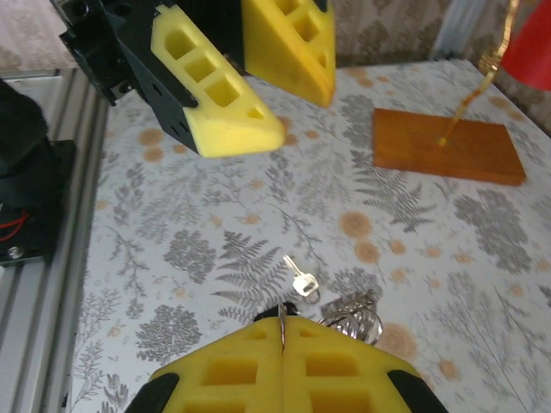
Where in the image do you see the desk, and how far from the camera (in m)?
[215, 224], 0.419 m

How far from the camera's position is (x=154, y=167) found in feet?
1.556

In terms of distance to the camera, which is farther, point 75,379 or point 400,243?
point 400,243

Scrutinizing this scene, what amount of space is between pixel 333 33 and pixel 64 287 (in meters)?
0.385

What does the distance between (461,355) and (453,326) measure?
29mm

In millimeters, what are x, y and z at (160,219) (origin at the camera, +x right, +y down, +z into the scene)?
(-147, 17, 420)

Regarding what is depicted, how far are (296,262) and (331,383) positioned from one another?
0.331 m

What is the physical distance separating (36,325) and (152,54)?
1.124 ft

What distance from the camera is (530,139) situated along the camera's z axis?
1.784 feet

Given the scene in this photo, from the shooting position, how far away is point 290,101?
58.1 centimetres

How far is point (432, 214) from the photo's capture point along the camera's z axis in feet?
1.445

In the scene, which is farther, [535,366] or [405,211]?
[405,211]

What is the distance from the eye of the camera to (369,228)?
0.423 m

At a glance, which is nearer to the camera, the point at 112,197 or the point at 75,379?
the point at 75,379

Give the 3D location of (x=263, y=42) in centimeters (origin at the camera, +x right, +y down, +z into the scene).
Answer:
(-0.7, -7.5, 15.2)

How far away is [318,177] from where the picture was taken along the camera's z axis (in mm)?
474

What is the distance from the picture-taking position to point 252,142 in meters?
0.135

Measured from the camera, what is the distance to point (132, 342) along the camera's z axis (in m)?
0.328
